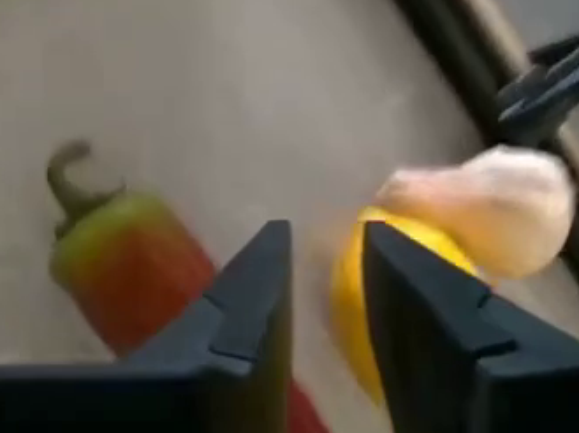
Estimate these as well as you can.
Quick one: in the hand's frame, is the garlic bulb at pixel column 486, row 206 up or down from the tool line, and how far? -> It's 3.2cm down in the gripper's frame.
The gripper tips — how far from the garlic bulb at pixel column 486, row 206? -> 10.4cm from the fingertips.
